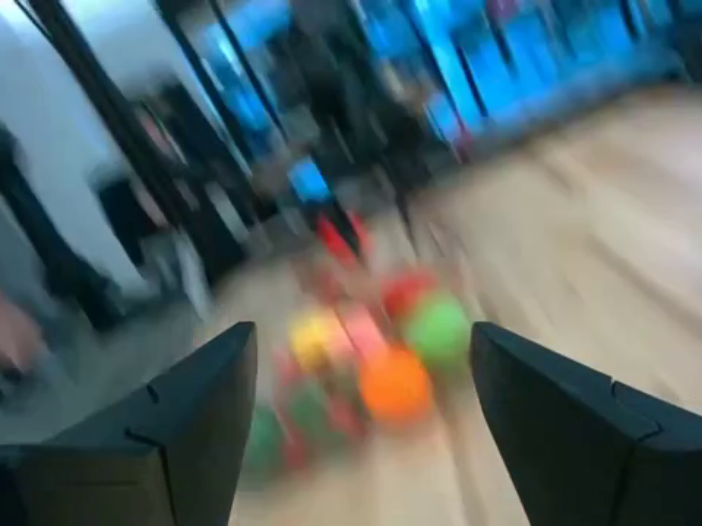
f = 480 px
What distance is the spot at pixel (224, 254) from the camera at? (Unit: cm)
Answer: 81 cm
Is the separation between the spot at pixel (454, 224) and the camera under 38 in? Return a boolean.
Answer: true
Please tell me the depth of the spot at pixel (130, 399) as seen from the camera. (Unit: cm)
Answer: 7 cm
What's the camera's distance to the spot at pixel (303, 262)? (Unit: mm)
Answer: 749 mm
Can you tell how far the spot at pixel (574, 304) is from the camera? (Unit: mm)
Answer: 379 mm
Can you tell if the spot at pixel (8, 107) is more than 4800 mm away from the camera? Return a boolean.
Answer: false
